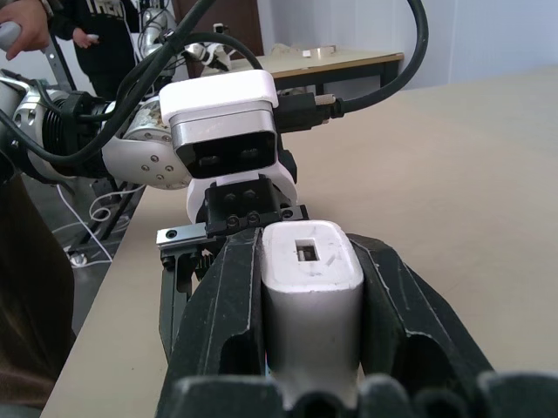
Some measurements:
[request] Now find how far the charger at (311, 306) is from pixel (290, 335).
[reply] ~0.8 cm
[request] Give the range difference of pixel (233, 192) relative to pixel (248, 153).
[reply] ~2.4 cm
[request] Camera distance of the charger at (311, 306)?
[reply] ~6.8 cm
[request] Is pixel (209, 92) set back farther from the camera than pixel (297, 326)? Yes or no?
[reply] yes
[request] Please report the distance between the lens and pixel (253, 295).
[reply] ~6.4 cm
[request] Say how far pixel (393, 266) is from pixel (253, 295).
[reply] ~3.0 cm
